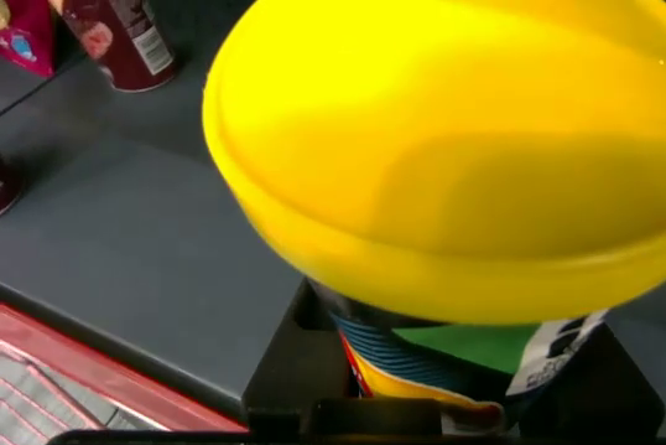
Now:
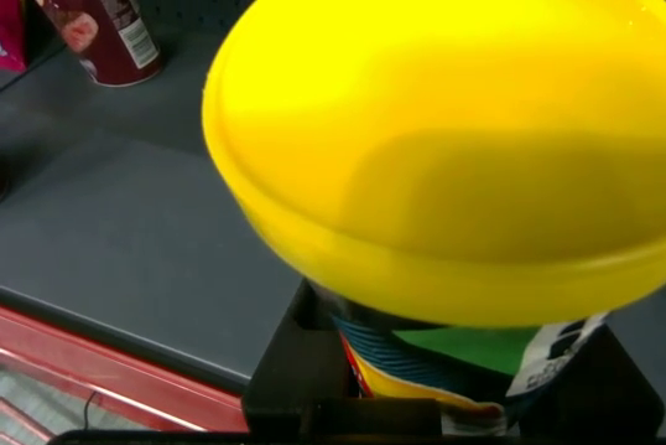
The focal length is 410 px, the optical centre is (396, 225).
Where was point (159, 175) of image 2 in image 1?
[166, 182]
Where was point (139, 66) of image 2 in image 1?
[153, 72]
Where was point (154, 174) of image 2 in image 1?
[162, 181]
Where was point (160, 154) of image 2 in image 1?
[169, 161]
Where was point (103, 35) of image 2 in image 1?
[118, 43]
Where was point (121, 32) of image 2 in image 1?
[135, 40]
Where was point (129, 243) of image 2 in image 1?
[133, 251]
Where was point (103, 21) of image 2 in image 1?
[117, 30]
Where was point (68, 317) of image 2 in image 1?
[72, 324]
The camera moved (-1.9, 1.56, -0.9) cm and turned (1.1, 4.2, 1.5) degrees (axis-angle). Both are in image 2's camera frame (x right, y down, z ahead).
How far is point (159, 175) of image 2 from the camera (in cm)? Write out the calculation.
Match in image 1: (166, 182)
Lens distortion: small
Corrected for the turn = (166, 182) rotated by (-1.1, -4.2, -1.5) degrees = (124, 195)
Shift in x = 124 - 159 = -35 px
Pixels from centre = 124 - 396 = -272 px
Depth = (focal length * move right - pixels from centre * move ahead) / shift = (410 * (-1.9) - (-272) * (-0.9)) / (-35) = (-779 - 244.8) / (-35) = -1023.8 / (-35) = 29.3 cm
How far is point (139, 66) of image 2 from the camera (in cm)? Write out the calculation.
Match in image 1: (153, 72)
Lens distortion: small
Corrected for the turn = (153, 72) rotated by (-1.1, -4.2, -1.5) degrees = (108, 81)
Shift in x = 108 - 139 = -31 px
Pixels from centre = 108 - 396 = -288 px
Depth = (focal length * move right - pixels from centre * move ahead) / shift = (410 * (-1.9) - (-288) * (-0.9)) / (-31) = (-779 - 259.2) / (-31) = -1038.2 / (-31) = 33.5 cm
